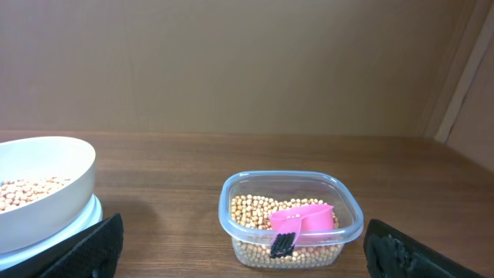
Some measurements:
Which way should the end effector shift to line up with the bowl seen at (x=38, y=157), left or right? left
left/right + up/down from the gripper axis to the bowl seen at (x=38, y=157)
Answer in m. 0.288 left; 0.097 down
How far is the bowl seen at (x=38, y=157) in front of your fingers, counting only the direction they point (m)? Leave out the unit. 0.229
